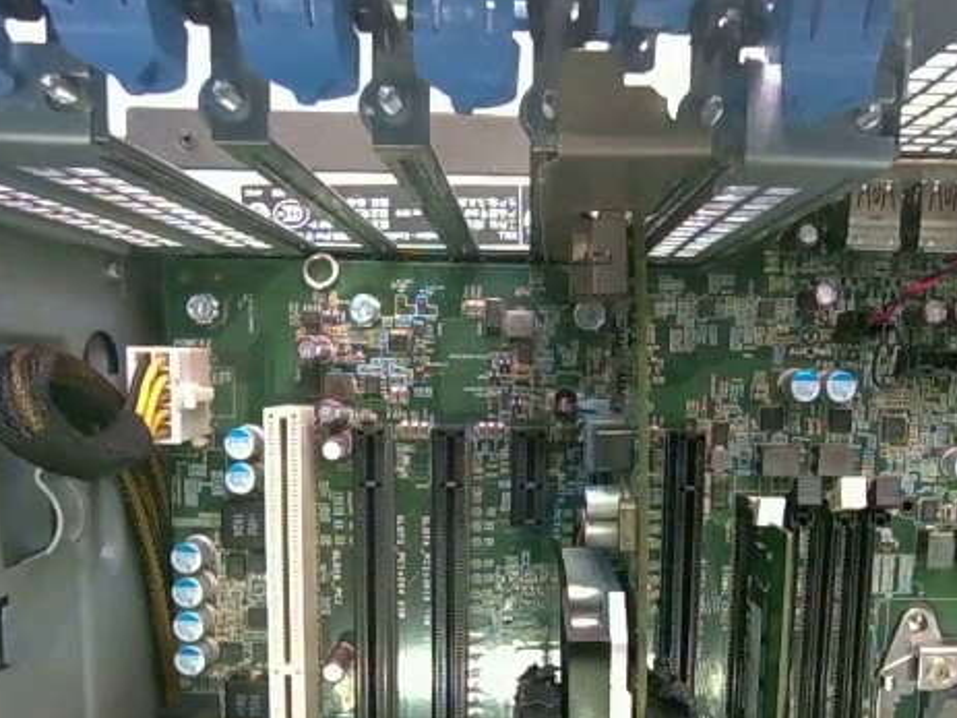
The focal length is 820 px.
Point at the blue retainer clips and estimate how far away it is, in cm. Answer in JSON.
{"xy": [461, 17], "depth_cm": 8.9}
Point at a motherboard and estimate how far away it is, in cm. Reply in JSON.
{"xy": [503, 361], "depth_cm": 21.3}
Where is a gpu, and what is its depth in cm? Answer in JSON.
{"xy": [602, 671], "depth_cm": 13.4}
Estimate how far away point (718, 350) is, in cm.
21.5
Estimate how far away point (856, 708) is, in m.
0.224
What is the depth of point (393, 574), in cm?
21.7
